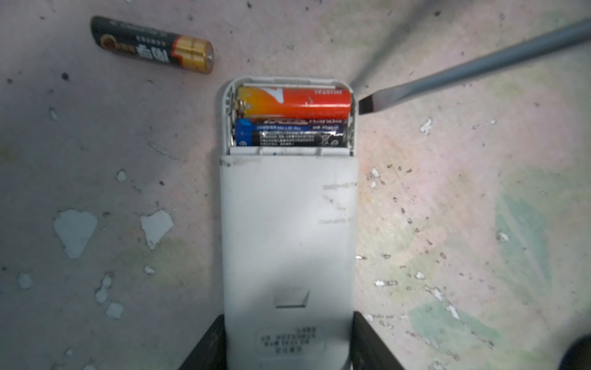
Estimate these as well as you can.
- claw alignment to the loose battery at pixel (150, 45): 5.1 cm to the left, 10.2 cm up
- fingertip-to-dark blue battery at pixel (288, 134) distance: 7.6 cm
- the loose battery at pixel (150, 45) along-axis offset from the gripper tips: 3.5 cm
